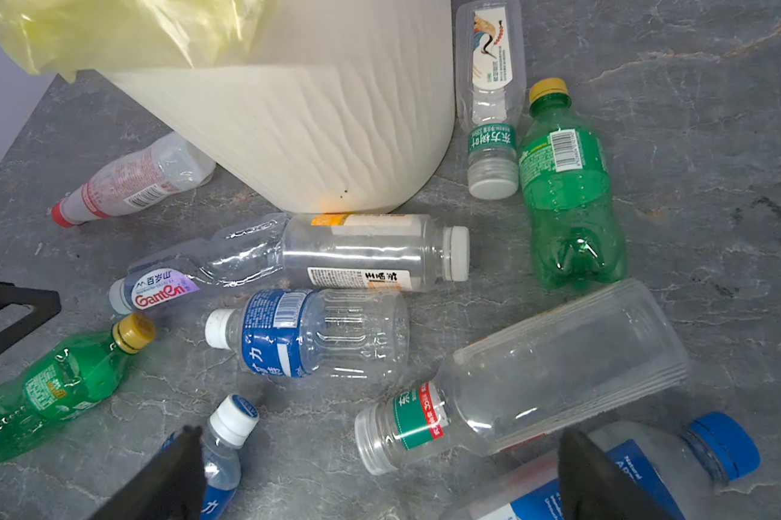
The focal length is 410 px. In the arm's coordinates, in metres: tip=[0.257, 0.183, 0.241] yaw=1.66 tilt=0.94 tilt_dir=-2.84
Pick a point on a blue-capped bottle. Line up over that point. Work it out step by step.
Blue-capped bottle: pixel (672, 469)
Where the gripper would land: (455, 436)
Error right in the image ≈ 0.113 m
Error up in the image ≈ -0.014 m
Image right, in the arm's axes = (cos(yaw), sin(yaw)) = (cos(1.66), sin(1.66)) = (-0.089, 0.996)
Image up, in the arm's axes = (-sin(yaw), cos(yaw)) = (-0.996, -0.089)
Move = error right × image right + error up × image up = 0.113 × (-0.089, 0.996) + (-0.014) × (-0.996, -0.089) = (0.004, 0.114) m
New position = tip + move = (0.257, 0.183) + (0.004, 0.114) = (0.261, 0.297) m
Distance to move = √(0.004² + 0.114²) = 0.114 m
Already lined up (within 0.02 m)? 0.114 ≥ 0.02, so no
